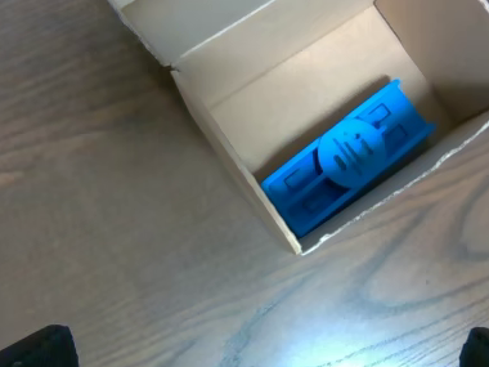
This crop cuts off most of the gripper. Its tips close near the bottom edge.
For alignment with the box at x=282, y=41, is a rightward move of the end effector required?
Answer:
yes
Compute the distance along the gripper's forward axis from the finger tips to the blue block at x=317, y=183. I need it in mm.
Answer:
approximately 227 millimeters
Quick one: depth of the box at x=282, y=41? I need it in mm.
Answer:
approximately 327 millimeters
Sideways, where's the blue block at x=317, y=183 compared to the fingertips? I need it in mm.
Answer:
right 41 millimeters
